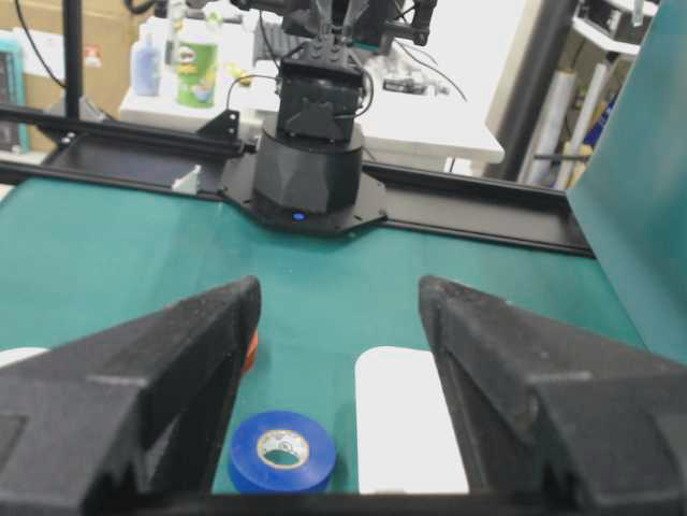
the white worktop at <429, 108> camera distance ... 187.6 centimetres.
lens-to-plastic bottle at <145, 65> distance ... 144.2 centimetres.
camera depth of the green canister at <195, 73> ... 140.0 centimetres.
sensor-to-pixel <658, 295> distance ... 76.5 centimetres.
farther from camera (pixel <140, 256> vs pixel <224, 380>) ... Pixel <140, 256>.
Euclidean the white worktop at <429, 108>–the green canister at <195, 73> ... 71.5 centimetres.
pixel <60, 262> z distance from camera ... 69.8 centimetres.
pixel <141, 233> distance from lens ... 77.5 centimetres.
